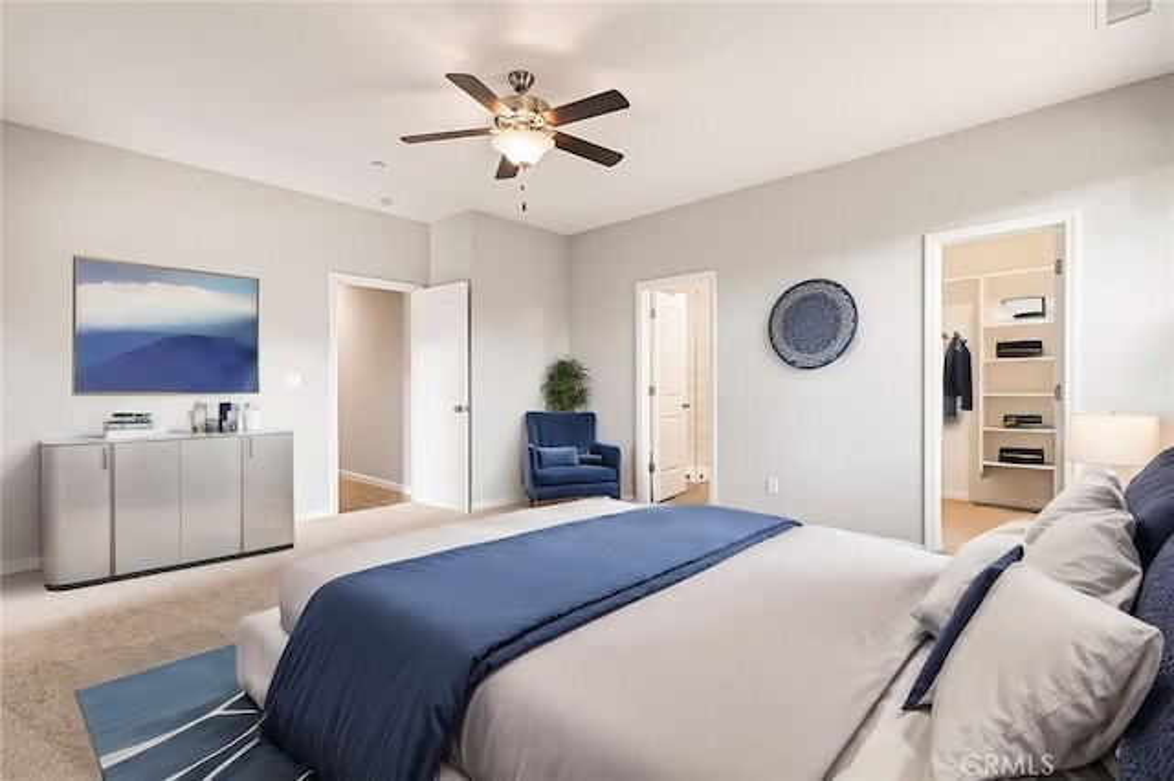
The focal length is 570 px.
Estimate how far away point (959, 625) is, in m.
1.22
